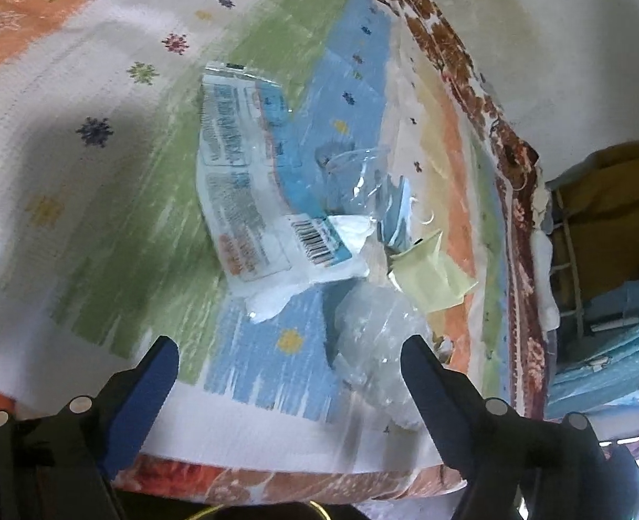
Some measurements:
[INFO] the spot at x=190, y=386 range from camera: 16.9 cm
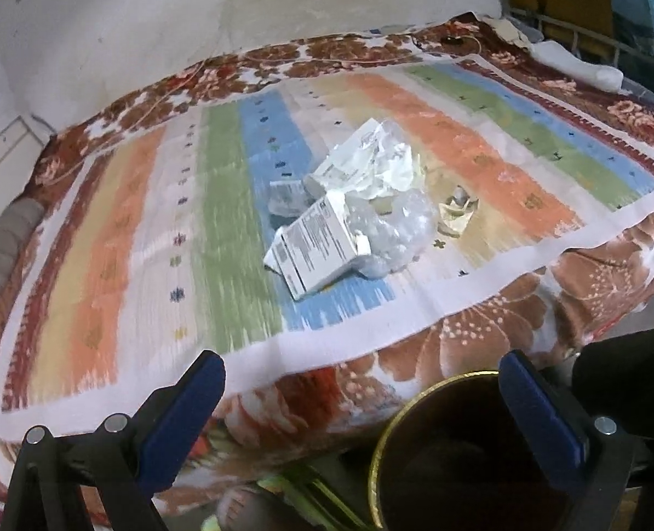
[INFO] the spot at x=247, y=344 range from camera: 33.7 cm
